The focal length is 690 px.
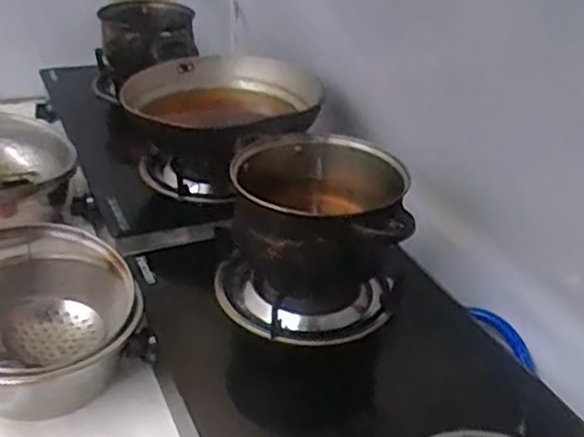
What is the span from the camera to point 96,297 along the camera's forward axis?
907mm

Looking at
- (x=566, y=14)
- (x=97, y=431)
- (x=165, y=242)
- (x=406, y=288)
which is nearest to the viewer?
(x=97, y=431)

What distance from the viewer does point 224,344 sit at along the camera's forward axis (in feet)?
2.87

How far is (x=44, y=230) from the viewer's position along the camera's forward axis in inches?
35.50

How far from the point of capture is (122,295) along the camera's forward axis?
2.884 ft

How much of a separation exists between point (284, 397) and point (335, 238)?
281mm

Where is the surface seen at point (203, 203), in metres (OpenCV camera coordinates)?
(-0.137, -0.023, 1.078)

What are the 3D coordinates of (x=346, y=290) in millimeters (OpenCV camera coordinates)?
(69, 91, 863)

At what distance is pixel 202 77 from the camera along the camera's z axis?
122.2 centimetres

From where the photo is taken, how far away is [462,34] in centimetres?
119.7

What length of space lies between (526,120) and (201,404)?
0.79m

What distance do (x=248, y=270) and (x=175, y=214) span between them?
24.2 centimetres

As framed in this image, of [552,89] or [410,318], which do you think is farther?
[552,89]

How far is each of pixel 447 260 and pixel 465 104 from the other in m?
0.29

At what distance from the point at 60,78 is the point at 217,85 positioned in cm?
44.7

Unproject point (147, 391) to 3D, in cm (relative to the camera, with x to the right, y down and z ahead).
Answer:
(-17.5, 21.0, 84.6)

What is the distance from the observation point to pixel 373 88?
1.28m

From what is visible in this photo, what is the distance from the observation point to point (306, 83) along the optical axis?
1308 millimetres

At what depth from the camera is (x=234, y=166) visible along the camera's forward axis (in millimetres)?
861

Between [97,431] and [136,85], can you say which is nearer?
[97,431]

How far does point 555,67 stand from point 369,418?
0.69 metres

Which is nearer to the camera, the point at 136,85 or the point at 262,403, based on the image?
the point at 262,403

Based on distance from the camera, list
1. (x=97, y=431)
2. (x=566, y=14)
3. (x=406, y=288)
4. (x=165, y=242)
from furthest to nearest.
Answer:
(x=566, y=14) > (x=165, y=242) > (x=406, y=288) > (x=97, y=431)
